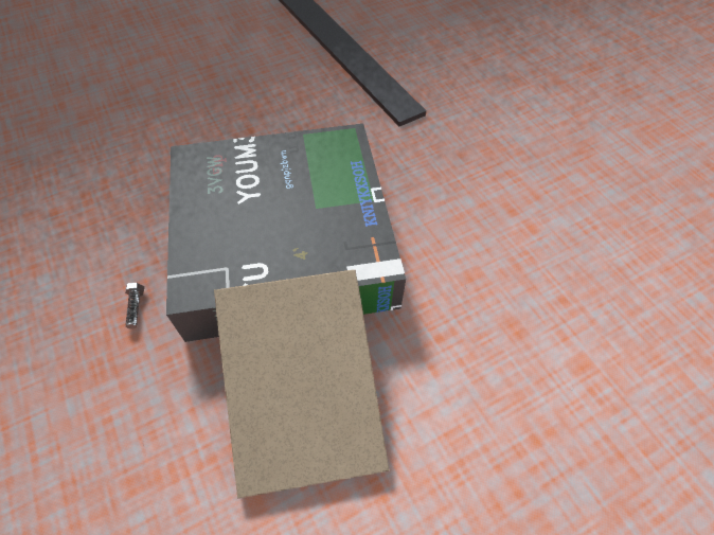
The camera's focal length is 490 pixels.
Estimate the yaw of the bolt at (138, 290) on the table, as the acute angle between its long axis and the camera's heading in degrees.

9

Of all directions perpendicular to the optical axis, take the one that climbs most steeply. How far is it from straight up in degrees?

56

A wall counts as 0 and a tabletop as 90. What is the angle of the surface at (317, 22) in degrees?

90

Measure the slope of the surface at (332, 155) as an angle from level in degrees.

0

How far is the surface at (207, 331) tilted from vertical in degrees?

0

